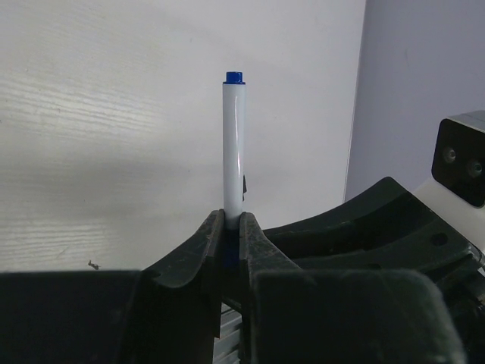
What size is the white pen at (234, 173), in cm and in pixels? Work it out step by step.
Real size ≈ 7.0 cm
Opposite edges: (234, 72), (234, 229)
Apparent size = 229 - 72 = 157 px
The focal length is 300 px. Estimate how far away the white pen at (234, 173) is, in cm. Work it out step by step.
Distance from the camera = focal length × real size / apparent size = 300 × 7.0 / 157 = 13.4 cm
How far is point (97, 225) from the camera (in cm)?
24.3
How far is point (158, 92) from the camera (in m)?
0.273
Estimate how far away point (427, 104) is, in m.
0.603
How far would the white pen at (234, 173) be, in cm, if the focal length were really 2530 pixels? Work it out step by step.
Distance from the camera = focal length × real size / apparent size = 2530 × 7.0 / 157 = 112.8 cm
